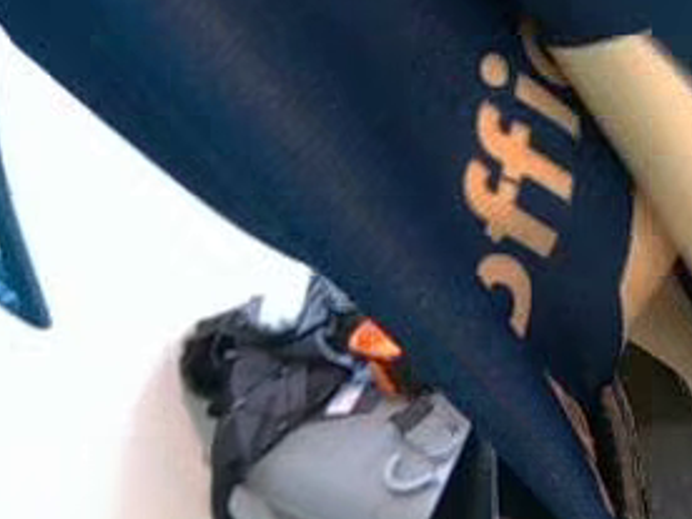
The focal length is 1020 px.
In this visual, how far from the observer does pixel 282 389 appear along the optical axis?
0.995m

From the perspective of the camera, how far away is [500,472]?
0.078 metres

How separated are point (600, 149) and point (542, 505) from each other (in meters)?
0.034

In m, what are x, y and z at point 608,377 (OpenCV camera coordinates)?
(0.022, 0.010, 0.083)

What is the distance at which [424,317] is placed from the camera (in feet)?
0.263

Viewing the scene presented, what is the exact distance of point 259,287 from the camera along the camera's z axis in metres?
1.056

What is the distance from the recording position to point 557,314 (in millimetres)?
87

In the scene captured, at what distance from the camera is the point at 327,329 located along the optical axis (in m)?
1.002

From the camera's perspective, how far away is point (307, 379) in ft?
3.262

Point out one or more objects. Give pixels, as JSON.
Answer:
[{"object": "navy garment", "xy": [517, 13]}]

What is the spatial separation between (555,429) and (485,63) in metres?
0.031

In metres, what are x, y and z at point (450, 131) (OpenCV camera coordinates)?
(0.009, -0.011, 0.083)

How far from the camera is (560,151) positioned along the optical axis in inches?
3.48
